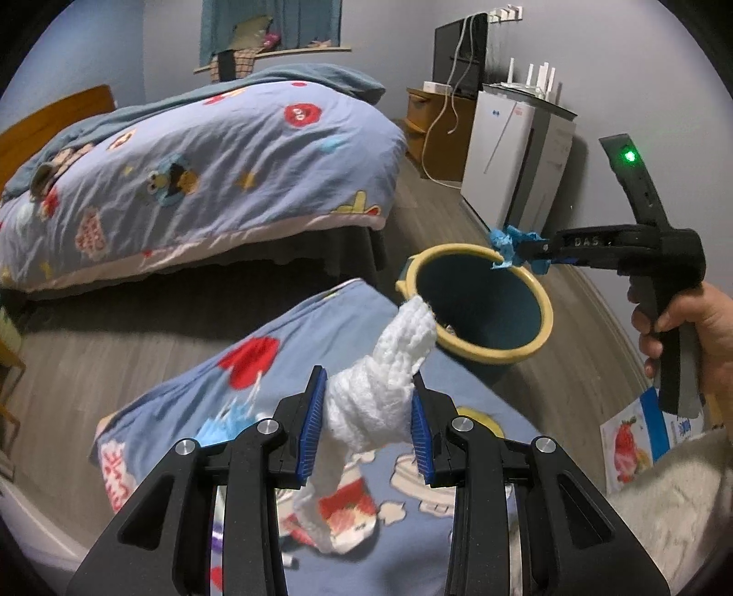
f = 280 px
Give me the range from the camera to the white tissue near <380, 394>.
(A) 20.1 cm
(B) 10.1 cm
Answer:
B
If I'm looking through this camera, how far away is the spot at pixel <417, 300>?
(A) 13.5 cm
(B) 22.6 cm
(C) 37.8 cm
Answer:
A
which one is more distant the spot at pixel <177, 190> or the spot at pixel <420, 405>
(A) the spot at pixel <177, 190>
(B) the spot at pixel <420, 405>
Answer:
A
Give the 3D distance separating the spot at pixel <199, 96> and the spot at pixel <377, 454>.
(A) 160.2 cm
(B) 95.0 cm
Answer:
B
The spot at pixel <252, 359> to the white tissue near <380, 394>, how far?
(A) 14.0 cm
(B) 30.2 cm
(C) 6.5 cm
Answer:
B
which of the spot at pixel <252, 359> and the spot at pixel <520, 321> does the camera see from farther away
(A) the spot at pixel <520, 321>
(B) the spot at pixel <252, 359>
Answer:
A
